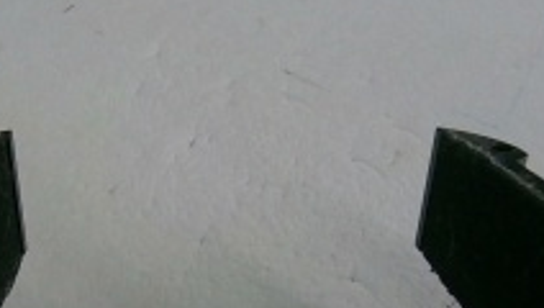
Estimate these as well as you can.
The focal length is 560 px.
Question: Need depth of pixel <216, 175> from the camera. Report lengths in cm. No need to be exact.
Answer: 15 centimeters

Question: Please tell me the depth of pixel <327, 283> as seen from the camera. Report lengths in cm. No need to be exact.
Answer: 14 centimeters

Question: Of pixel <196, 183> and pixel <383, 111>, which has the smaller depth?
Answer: pixel <196, 183>

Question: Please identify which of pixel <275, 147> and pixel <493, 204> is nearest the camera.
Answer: pixel <493, 204>

